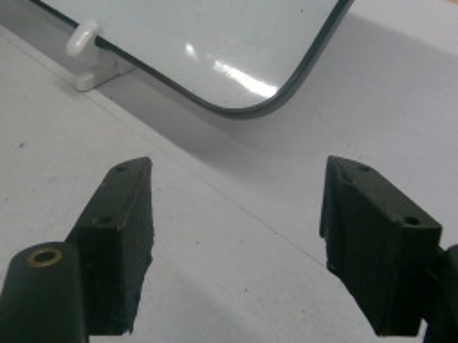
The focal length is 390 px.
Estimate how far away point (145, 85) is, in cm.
23.8
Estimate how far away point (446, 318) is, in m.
0.065
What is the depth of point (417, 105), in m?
0.241
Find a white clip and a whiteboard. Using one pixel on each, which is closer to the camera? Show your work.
White clip: pixel (107, 64), depth: about 23.0 cm
Whiteboard: pixel (219, 17), depth: about 18.7 cm
Compare the depths: 18.7 < 23.0
Answer: whiteboard
